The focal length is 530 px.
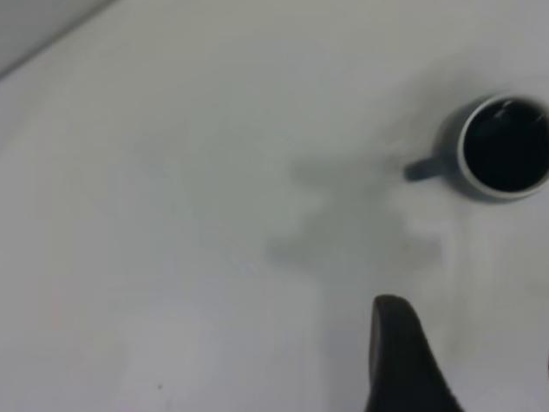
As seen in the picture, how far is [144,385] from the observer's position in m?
0.58

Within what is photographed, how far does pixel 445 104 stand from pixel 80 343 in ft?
1.50

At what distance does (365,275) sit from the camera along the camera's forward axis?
528mm

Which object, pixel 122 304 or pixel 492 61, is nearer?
pixel 492 61

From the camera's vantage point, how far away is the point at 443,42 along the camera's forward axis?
50.6 centimetres

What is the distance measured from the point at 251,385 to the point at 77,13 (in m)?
0.43

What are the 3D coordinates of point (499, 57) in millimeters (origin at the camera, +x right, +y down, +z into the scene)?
(209, -138, 498)

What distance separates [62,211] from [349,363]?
1.146 ft

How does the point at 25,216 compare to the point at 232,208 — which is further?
the point at 25,216

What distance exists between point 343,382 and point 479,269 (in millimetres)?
175

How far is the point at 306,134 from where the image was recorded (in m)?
0.54

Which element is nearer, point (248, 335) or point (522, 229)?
point (522, 229)

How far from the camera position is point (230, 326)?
21.96 inches

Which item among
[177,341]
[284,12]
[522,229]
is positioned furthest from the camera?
[177,341]

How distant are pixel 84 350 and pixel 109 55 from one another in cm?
32.3

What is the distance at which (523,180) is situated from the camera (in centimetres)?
46.2

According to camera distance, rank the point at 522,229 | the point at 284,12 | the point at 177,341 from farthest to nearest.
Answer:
1. the point at 177,341
2. the point at 284,12
3. the point at 522,229

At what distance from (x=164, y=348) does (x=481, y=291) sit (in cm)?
33.0

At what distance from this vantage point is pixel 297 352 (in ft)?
1.79

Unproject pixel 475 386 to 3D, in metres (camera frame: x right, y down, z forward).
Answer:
(0.193, 0.173, 0.511)

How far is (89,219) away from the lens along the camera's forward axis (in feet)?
1.92

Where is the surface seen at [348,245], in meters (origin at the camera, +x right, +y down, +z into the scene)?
(0.074, 0.040, 0.531)

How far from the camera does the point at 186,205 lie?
563mm
